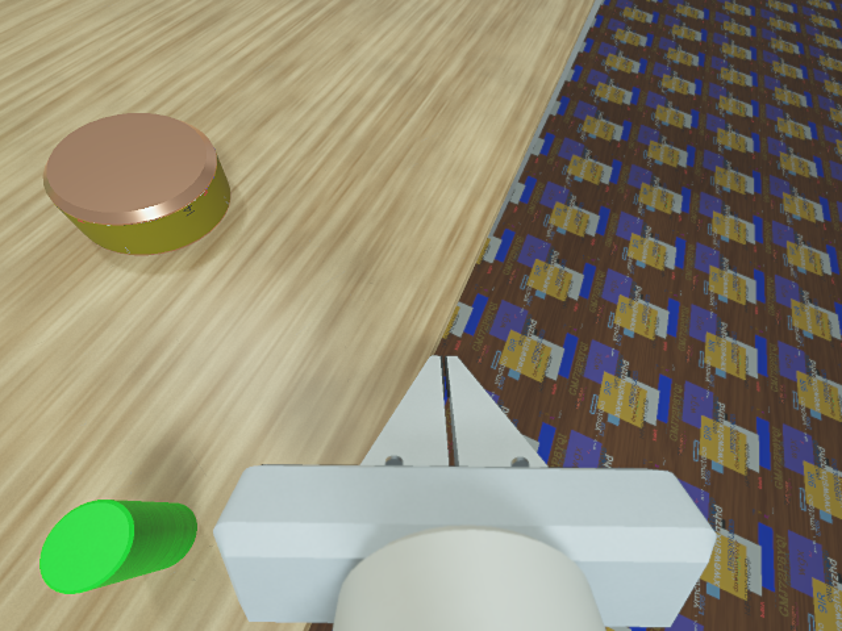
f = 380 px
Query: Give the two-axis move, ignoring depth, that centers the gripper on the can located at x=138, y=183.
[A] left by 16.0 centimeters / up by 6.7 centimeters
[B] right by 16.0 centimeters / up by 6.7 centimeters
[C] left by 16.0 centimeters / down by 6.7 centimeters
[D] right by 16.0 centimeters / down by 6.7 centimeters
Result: A
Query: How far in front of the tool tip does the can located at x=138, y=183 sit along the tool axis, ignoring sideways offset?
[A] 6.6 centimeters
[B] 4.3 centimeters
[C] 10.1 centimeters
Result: A
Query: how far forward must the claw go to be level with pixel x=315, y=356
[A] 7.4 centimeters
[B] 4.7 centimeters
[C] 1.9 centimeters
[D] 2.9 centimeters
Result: D
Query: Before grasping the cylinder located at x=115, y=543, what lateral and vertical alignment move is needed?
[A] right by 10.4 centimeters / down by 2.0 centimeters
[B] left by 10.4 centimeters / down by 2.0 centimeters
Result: B
